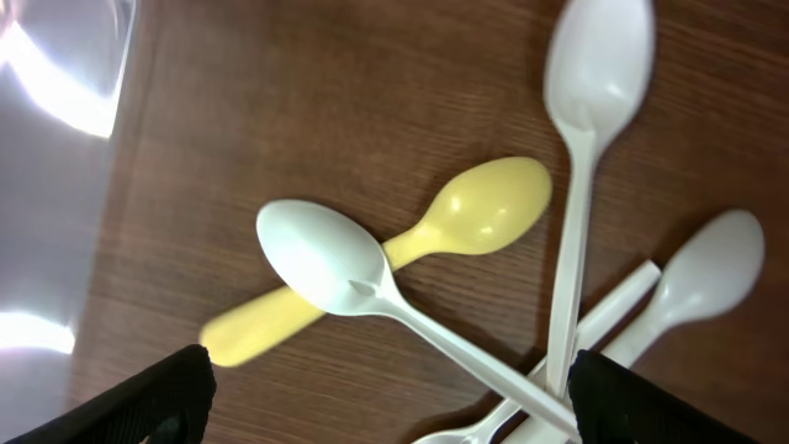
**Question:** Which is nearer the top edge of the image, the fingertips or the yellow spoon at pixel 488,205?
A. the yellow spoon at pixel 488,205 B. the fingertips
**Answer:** A

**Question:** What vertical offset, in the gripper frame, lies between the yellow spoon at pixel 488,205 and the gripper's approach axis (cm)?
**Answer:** up 1.2 centimetres

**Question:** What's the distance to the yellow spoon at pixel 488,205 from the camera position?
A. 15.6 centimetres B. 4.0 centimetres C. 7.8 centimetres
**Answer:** A

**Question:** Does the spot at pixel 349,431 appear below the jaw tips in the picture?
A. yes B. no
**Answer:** A

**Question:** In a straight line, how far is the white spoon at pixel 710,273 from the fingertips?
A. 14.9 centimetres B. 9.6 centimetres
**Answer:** A

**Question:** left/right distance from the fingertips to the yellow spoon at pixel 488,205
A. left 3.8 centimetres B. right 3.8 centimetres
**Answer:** B

